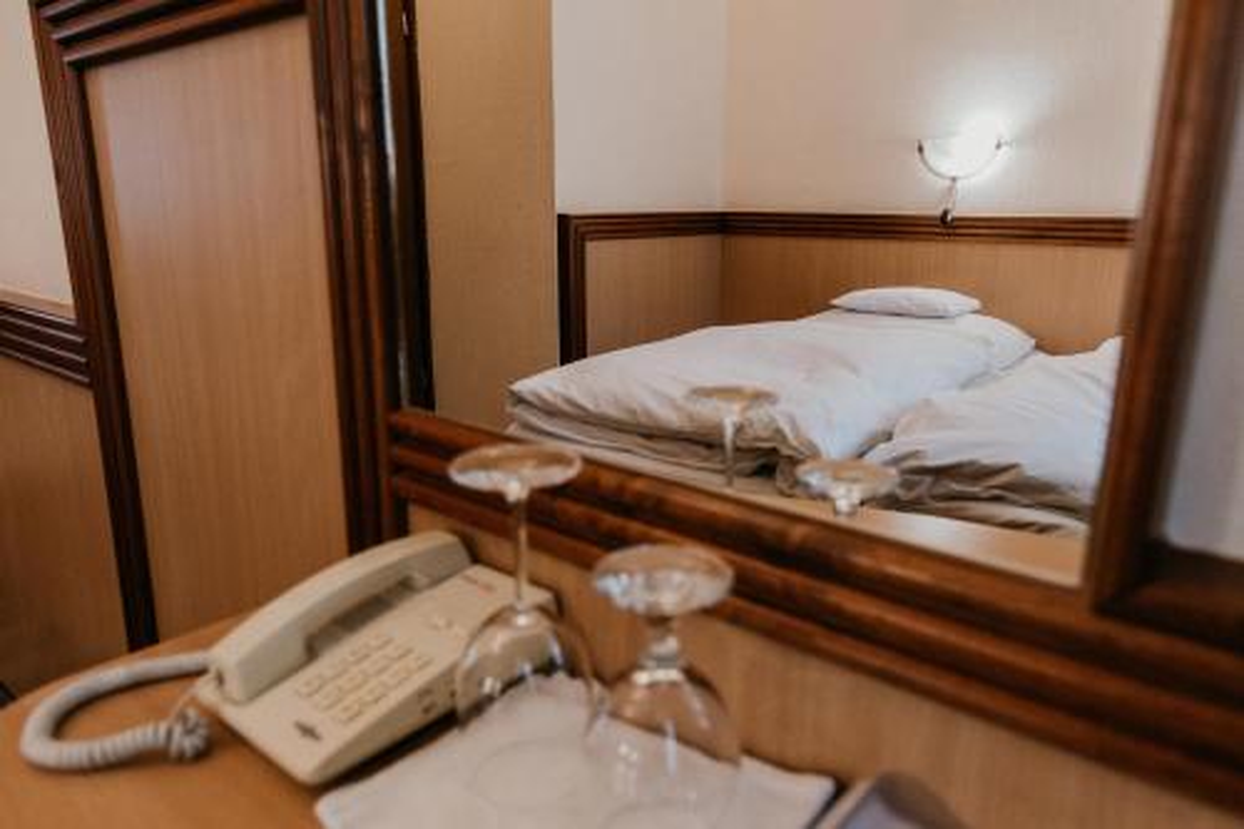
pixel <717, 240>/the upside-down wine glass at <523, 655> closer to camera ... The upside-down wine glass at <523, 655>.
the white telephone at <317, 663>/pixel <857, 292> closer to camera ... The white telephone at <317, 663>.
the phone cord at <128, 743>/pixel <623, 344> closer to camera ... The phone cord at <128, 743>.
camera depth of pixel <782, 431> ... 69.3 cm.
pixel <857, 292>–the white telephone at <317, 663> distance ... 42.1 cm.
